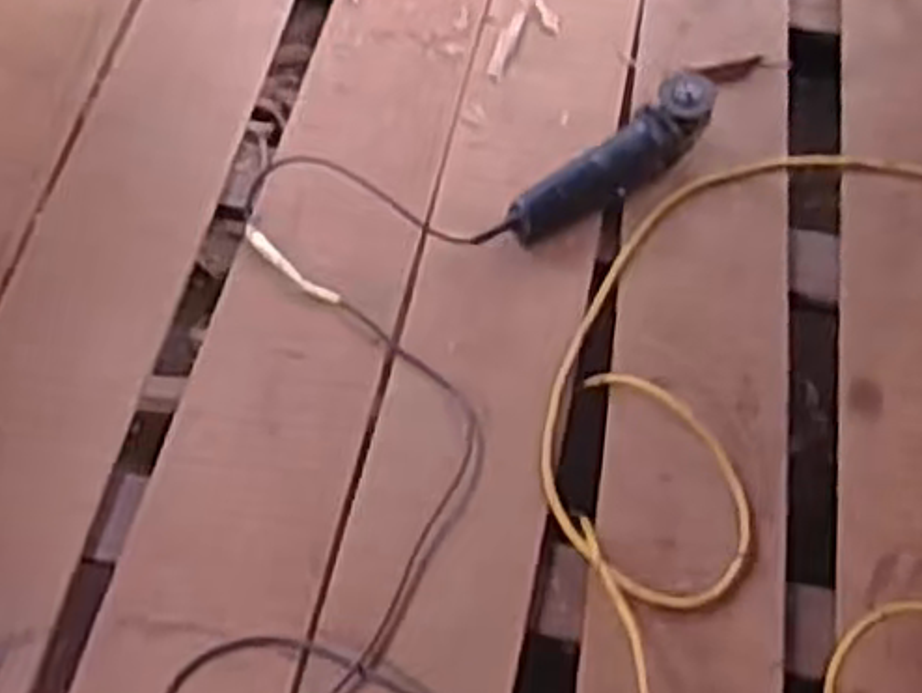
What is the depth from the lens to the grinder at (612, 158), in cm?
142.4
